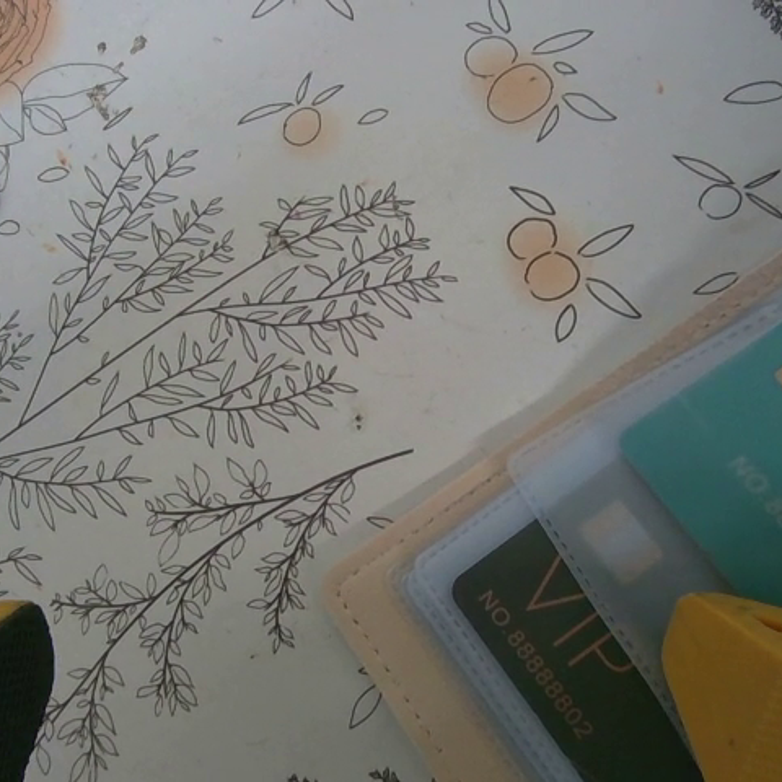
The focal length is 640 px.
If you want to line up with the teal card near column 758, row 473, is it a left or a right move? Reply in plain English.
Looks like right.
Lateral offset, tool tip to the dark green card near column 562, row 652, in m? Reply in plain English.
0.03 m to the right, roughly.
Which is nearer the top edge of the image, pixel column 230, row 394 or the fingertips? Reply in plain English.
Pixel column 230, row 394 is closer to the top edge than the fingertips.
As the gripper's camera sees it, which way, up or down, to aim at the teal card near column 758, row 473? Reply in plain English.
Move the hand up.
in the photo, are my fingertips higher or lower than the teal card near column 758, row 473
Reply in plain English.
In the photo, the fingertips appear lower than the teal card near column 758, row 473.
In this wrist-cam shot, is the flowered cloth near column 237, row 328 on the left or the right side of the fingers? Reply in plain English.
From what I can see, left.
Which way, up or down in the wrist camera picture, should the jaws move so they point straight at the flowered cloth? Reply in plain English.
Up.
